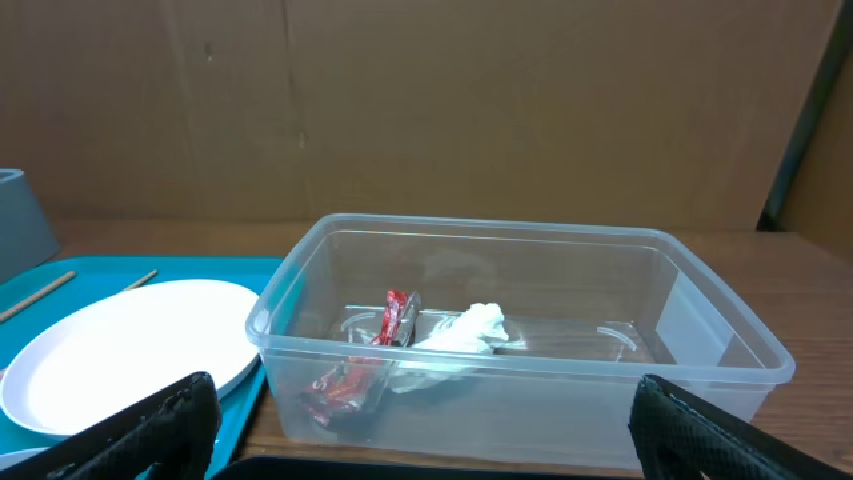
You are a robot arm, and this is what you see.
Question: What left-right shift would put the TCP in line with the red printed snack wrapper? (in millimetres) Roughly is fine. Return JSON. Use signs: + is right.
Answer: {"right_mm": -50}

Question: How far ahead, along the approach direction, is the red printed snack wrapper from the gripper fingers? (in millimetres) Roughly is fine. Return JSON.
Answer: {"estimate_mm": 134}

